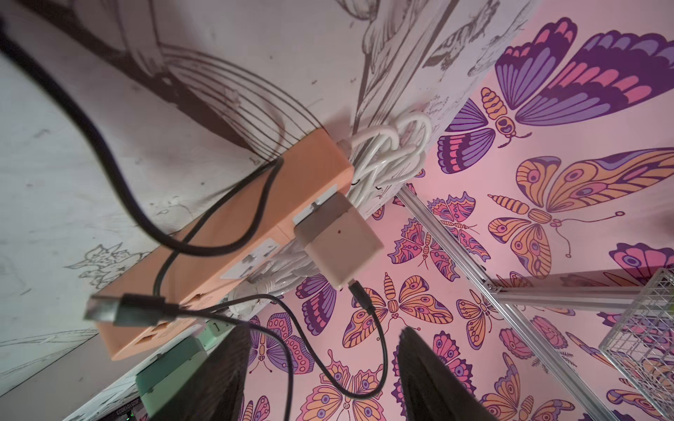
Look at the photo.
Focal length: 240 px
> Tell me the gap between the fingertips and the orange power strip at x=317, y=171.
~3.1 inches
